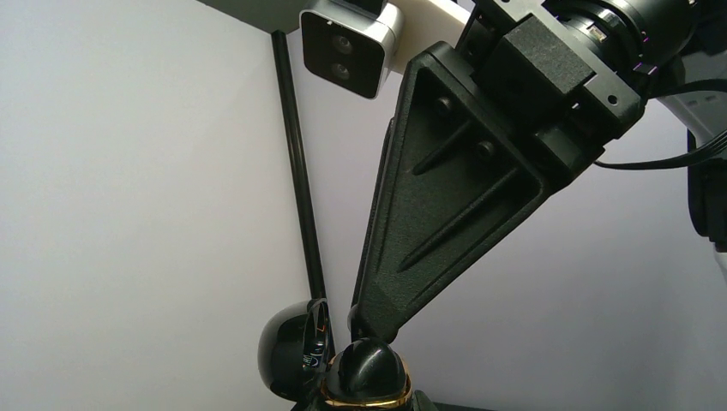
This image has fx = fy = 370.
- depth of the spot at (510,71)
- 118 millimetres
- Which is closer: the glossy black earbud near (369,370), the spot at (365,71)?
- the glossy black earbud near (369,370)
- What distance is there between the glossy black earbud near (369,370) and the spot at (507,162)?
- 80 millimetres
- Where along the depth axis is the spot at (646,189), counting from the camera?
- 608 millimetres
